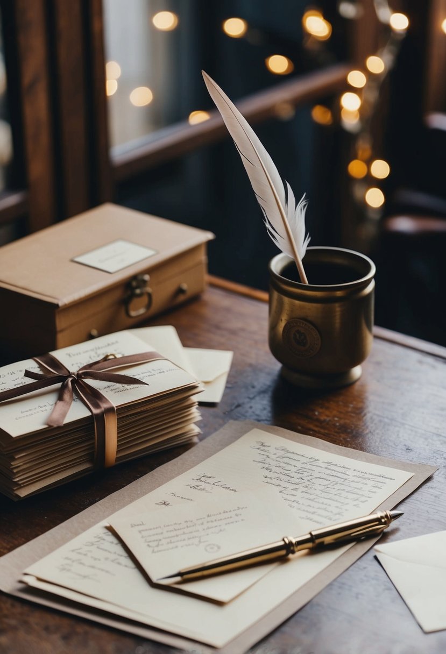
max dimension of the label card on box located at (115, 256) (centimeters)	6.6
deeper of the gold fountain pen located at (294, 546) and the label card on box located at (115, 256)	label card on box
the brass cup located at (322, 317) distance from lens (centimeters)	85.6
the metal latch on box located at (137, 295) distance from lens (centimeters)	95.1
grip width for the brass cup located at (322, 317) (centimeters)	7.2
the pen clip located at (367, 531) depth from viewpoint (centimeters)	74.5
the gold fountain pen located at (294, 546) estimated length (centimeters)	14.8
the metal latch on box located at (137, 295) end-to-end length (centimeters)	3.4
